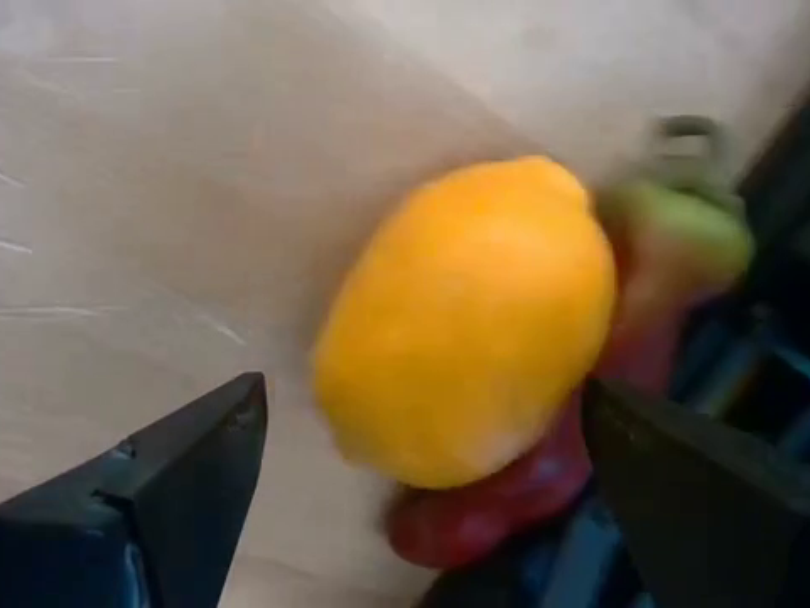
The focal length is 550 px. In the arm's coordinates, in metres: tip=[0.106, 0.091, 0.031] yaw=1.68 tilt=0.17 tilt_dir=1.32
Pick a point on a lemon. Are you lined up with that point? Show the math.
Lemon: at (464, 318)
Where the gripper would land: (439, 400)
Error right in the picture ≈ 0.003 m
Error up in the picture ≈ 0.020 m
Picture right, in the arm's axes = (cos(yaw), sin(yaw)) = (cos(1.68), sin(1.68)) = (-0.109, 0.994)
Picture up, in the arm's axes = (-sin(yaw), cos(yaw)) = (-0.994, -0.109)
Move = error right × picture right + error up × picture up = 0.003 × (-0.109, 0.994) + 0.020 × (-0.994, -0.109) = (-0.020, 0.001) m
Target = tip + move = (0.106, 0.091) + (-0.020, 0.001) = (0.086, 0.092) m
Length of the move = √((-0.020)² + 0.001²) = 0.02002 m
Lined up (within 0.02 m)? 0.02002 ≥ 0.02, so no
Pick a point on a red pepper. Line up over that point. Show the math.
Red pepper: at (520, 490)
Where the gripper would land: (439, 400)
Error right in the picture ≈ 0.022 m
Error up in the picture ≈ -0.029 m
Picture right, in the arm's axes = (cos(yaw), sin(yaw)) = (cos(1.68), sin(1.68)) = (-0.109, 0.994)
Picture up, in the arm's axes = (-sin(yaw), cos(yaw)) = (-0.994, -0.109)
Move = error right × picture right + error up × picture up = 0.022 × (-0.109, 0.994) + (-0.029) × (-0.994, -0.109) = (0.026, 0.025) m
Target = tip + move = (0.106, 0.091) + (0.026, 0.025) = (0.132, 0.116) m
Length of the move = √(0.026² + 0.025²) = 0.036 m
Lined up already (within 0.02 m)? 0.036 ≥ 0.02, so no
